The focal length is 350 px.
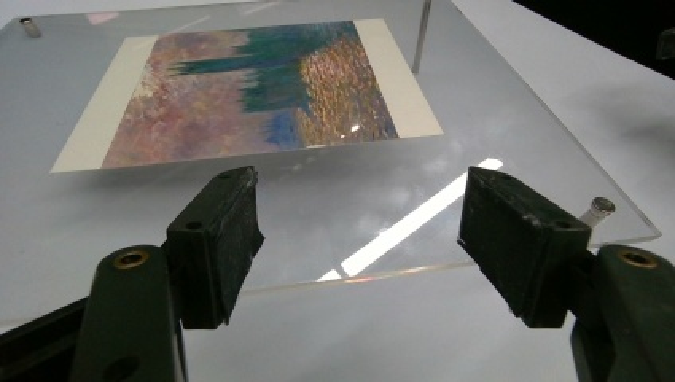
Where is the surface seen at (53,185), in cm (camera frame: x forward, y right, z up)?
(17.8, -14.8, 0.3)

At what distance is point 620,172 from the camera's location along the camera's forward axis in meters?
0.275

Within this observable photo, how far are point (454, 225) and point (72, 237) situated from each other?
7.85 inches

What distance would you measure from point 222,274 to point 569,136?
1.064 ft

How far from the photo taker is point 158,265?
66 millimetres

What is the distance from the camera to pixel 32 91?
22.2 cm

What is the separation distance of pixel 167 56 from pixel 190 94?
0.055m

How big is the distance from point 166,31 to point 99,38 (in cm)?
5.1

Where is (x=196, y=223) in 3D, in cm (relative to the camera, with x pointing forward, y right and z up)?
(7.4, -3.0, -0.7)

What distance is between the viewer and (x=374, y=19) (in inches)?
15.49

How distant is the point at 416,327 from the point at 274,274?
71 millimetres

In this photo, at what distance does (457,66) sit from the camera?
350mm

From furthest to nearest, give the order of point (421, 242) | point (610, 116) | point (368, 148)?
point (610, 116) > point (368, 148) > point (421, 242)

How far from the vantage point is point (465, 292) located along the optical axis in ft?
0.580

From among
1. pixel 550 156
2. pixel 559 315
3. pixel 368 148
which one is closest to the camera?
pixel 559 315

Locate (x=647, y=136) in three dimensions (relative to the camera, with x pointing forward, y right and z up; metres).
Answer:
(0.325, 0.293, 0.052)

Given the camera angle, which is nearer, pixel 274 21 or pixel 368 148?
pixel 368 148

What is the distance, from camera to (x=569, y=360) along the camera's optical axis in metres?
0.162

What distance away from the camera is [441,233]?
7.87 inches

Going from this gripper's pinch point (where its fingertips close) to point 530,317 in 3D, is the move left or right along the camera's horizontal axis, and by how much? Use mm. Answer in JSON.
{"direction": "right", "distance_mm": 39}

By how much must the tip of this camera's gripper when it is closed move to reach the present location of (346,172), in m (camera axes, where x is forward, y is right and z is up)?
(0.112, 0.001, 0.007)

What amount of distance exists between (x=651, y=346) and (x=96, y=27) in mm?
371

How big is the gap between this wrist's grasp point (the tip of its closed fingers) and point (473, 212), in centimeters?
3.7

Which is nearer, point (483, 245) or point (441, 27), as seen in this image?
point (483, 245)

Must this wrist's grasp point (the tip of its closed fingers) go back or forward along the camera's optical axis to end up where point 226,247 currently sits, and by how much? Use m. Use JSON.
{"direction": "back", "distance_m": 0.030}

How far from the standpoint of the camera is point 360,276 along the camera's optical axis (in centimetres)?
17.2

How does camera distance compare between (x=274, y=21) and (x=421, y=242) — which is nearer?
(x=421, y=242)
